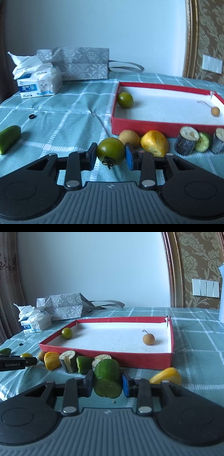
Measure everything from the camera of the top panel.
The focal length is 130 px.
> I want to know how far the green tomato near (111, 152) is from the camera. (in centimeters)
12.6 centimeters.
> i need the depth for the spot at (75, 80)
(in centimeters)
46.3 centimeters.
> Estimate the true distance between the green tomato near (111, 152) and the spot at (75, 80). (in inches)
15.6 inches.
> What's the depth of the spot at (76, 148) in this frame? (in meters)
0.180 meters.
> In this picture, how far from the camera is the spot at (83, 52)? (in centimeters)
42.3 centimeters.
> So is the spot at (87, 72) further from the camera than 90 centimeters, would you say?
No.
